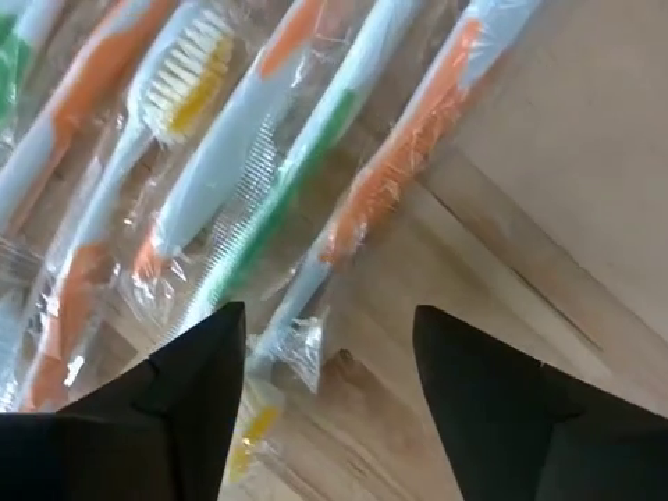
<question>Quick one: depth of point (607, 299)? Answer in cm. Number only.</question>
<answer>12</answer>
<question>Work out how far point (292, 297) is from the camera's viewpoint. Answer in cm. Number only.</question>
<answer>12</answer>
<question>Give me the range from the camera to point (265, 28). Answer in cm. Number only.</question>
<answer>11</answer>
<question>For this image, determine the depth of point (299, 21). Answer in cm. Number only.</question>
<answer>10</answer>
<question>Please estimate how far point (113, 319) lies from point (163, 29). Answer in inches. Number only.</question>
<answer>3</answer>
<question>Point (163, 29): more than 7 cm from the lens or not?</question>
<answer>Yes</answer>
